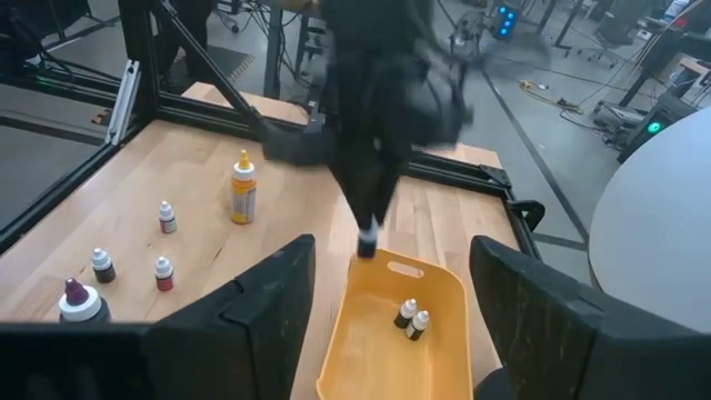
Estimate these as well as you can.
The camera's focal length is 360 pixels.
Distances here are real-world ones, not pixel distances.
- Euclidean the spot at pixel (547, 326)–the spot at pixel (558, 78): 529 centimeters
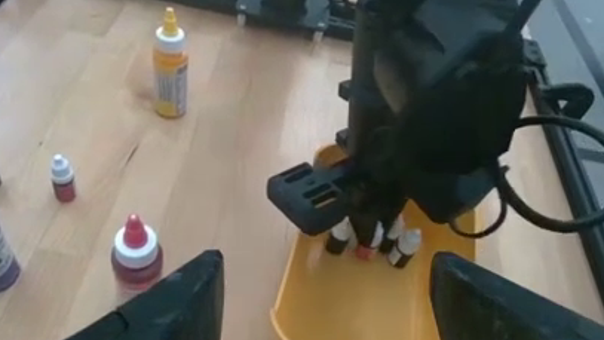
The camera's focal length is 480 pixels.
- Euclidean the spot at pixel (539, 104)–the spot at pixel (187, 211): 51 centimeters
